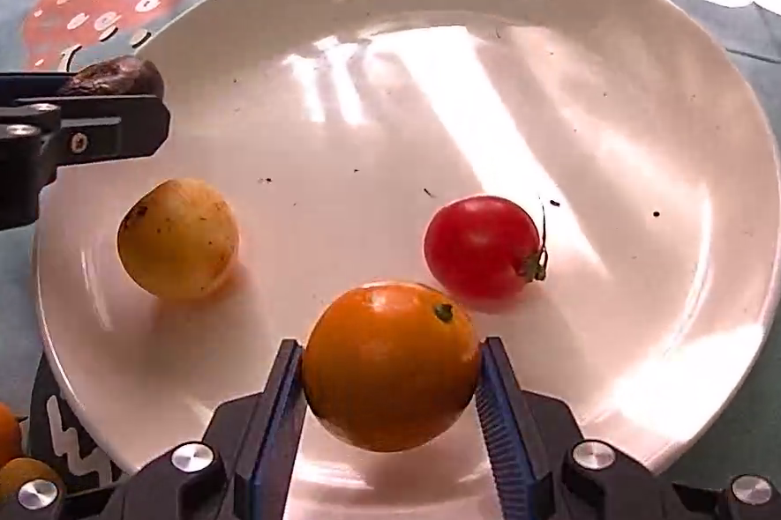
Prompt: With +z pointing forward from the camera, does the orange fruit @ x=390, y=367 have the lesser z coordinate compared with the yellow fruit @ x=179, y=236?
(A) no
(B) yes
Response: B

Prompt: Is the yellow fruit @ x=179, y=236 farther from the left or right edge of the photo?
(A) right
(B) left
Response: A

Prompt: Which appears later when sweeping across the photo from left to right, the yellow fruit @ x=179, y=236 or the orange fruit @ x=390, y=367?
(A) the yellow fruit
(B) the orange fruit
Response: B

